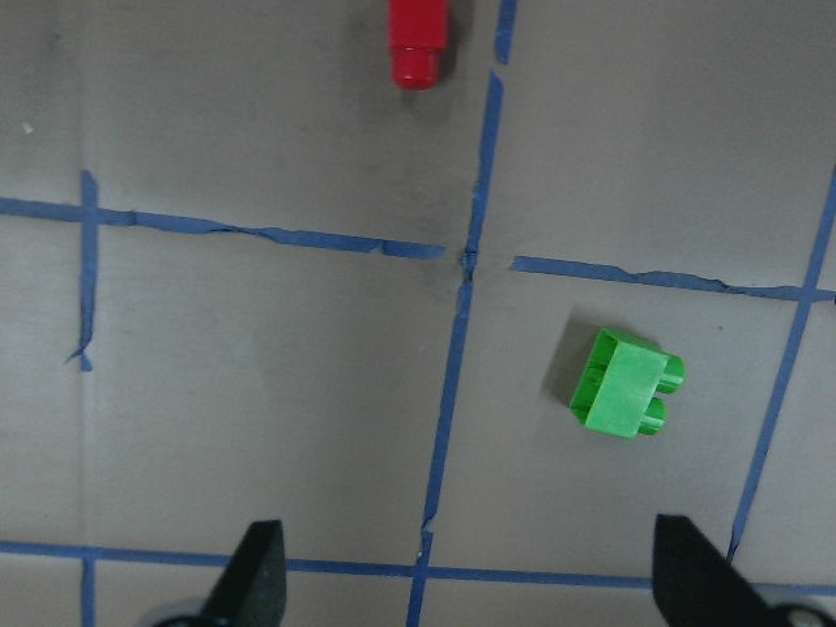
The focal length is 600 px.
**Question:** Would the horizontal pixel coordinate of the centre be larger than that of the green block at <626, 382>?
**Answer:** No.

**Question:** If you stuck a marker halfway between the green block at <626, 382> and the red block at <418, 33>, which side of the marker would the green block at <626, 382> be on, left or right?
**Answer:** Right.

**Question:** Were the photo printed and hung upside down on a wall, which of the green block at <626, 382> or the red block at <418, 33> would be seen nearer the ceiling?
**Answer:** The green block.

